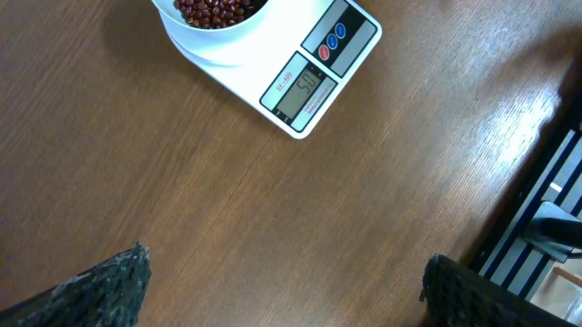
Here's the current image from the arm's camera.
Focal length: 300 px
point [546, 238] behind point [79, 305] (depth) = 228 mm.
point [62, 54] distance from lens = 331 mm.
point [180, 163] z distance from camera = 326 mm.
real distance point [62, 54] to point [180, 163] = 185 mm.
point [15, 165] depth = 327 mm.
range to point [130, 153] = 327 mm.
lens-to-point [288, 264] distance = 323 mm.
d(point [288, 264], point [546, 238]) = 264 mm.
